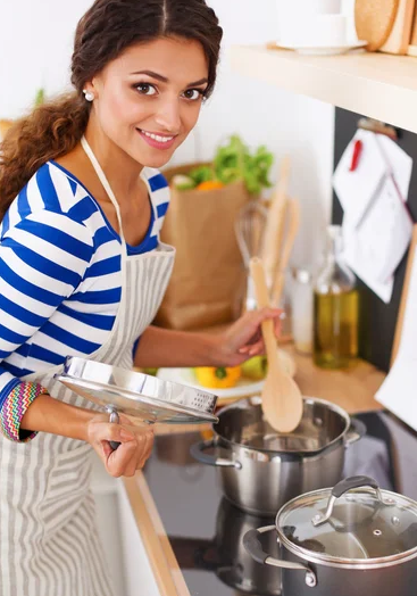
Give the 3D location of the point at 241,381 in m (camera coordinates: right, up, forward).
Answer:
(0.06, -0.16, 1.76)

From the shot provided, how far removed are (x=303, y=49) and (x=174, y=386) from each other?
545mm

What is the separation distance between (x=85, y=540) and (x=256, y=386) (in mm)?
483

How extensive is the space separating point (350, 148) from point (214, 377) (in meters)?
0.52

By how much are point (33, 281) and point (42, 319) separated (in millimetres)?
57

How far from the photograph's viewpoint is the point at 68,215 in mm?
1103

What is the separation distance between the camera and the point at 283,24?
134 centimetres

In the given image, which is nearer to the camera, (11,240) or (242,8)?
(11,240)

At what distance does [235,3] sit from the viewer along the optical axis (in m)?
2.01

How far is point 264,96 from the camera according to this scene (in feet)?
6.86

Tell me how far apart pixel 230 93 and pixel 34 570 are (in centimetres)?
119

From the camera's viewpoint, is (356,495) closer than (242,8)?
Yes

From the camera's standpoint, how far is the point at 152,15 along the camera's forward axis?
108cm

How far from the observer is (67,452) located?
1.29 metres

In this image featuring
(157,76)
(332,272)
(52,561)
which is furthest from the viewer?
(332,272)

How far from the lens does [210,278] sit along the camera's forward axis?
6.54 ft

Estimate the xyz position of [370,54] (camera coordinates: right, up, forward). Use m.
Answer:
(0.22, 0.34, 1.29)

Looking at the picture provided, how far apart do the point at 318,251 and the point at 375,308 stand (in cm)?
34

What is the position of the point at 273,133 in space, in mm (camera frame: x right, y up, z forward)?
(147, 373, 2115)

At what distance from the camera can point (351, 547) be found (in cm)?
101

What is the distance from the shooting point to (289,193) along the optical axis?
6.96 ft

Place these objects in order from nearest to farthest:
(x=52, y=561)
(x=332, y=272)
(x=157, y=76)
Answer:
(x=157, y=76) < (x=52, y=561) < (x=332, y=272)

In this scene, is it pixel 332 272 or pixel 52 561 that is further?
pixel 332 272
